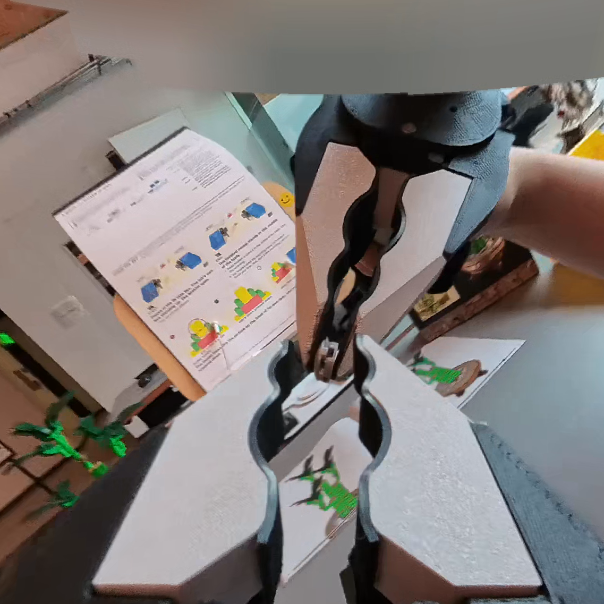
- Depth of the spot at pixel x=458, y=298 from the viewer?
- The camera is 63.3 centimeters from the spot at pixel x=458, y=298.
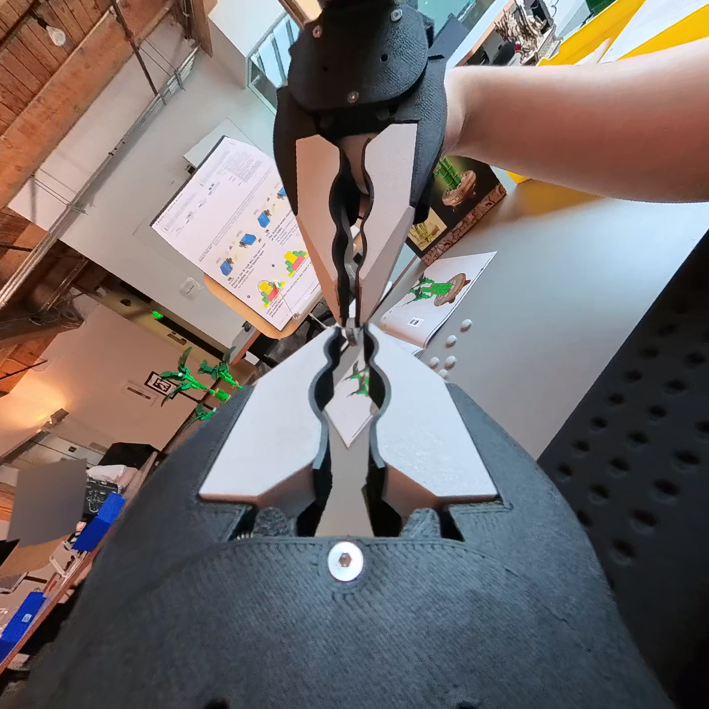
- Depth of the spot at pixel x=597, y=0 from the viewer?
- The camera is 56.3 centimeters from the spot at pixel x=597, y=0.
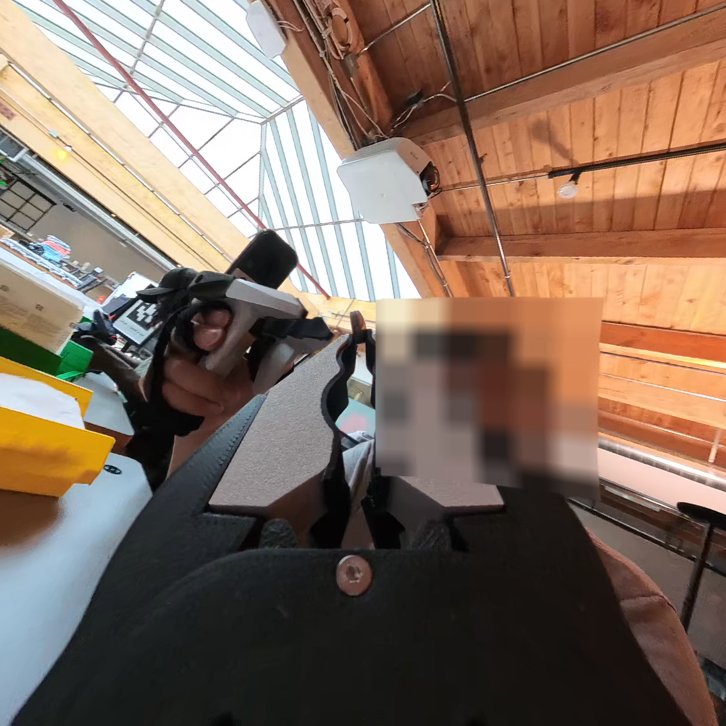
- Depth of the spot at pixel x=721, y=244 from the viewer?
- The camera is 204.2 centimeters from the spot at pixel x=721, y=244.
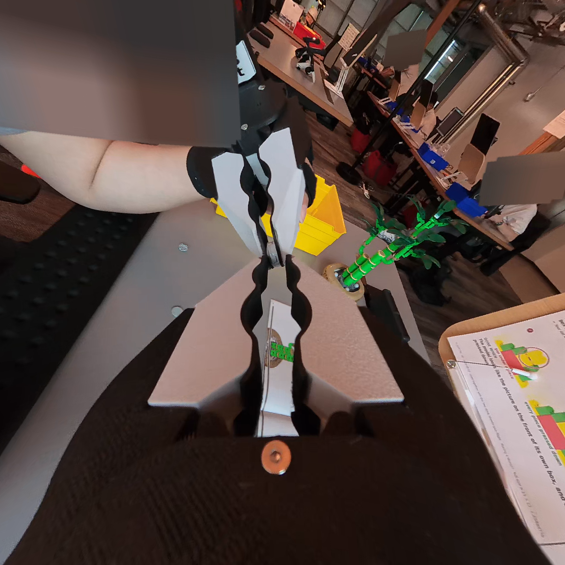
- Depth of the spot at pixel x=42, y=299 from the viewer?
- The camera is 28.4 centimeters from the spot at pixel x=42, y=299.
